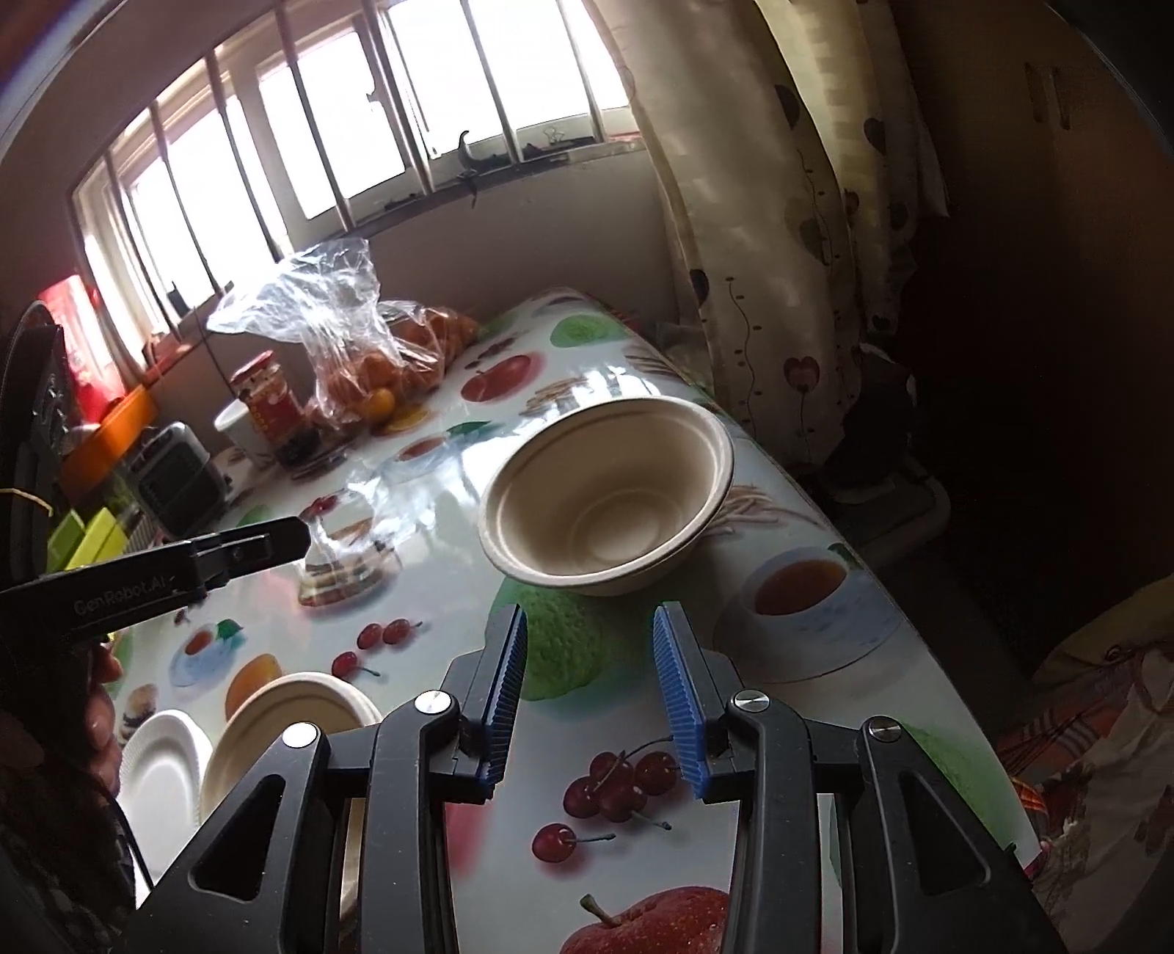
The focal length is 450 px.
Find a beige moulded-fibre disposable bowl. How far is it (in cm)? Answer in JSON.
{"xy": [609, 494], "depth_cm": 27.2}
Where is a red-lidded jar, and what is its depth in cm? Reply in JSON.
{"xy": [263, 385], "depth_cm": 40.3}
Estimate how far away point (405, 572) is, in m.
0.284
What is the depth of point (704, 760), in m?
0.070
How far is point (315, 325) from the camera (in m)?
0.444
